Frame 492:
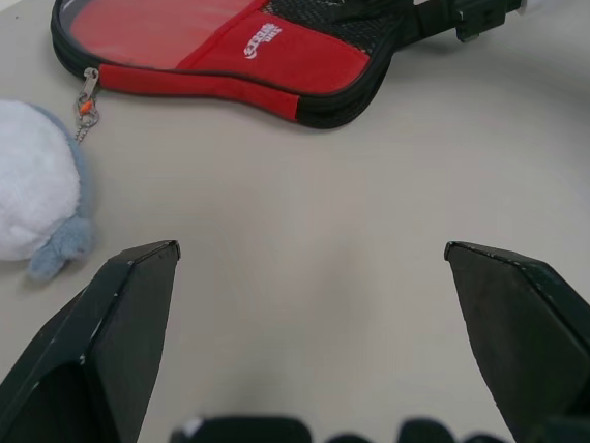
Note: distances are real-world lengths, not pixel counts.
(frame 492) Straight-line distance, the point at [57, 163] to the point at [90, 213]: 0.031 m.
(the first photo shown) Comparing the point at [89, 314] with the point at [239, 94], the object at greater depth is the point at [239, 94].
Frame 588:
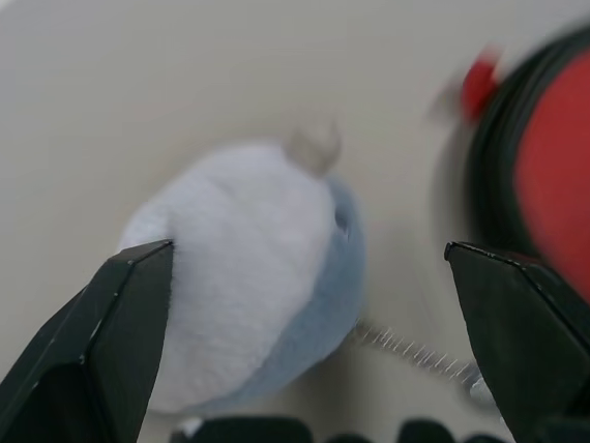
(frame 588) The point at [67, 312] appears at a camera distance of 0.065 m.
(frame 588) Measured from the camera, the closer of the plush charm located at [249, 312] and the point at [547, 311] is the point at [547, 311].
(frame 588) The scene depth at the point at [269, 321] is 0.101 m.
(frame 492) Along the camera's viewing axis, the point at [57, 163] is 0.183 m out.
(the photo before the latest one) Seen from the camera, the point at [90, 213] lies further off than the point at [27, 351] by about 0.143 m.
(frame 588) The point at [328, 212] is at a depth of 0.101 m.
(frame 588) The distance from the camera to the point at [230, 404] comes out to 0.103 m.
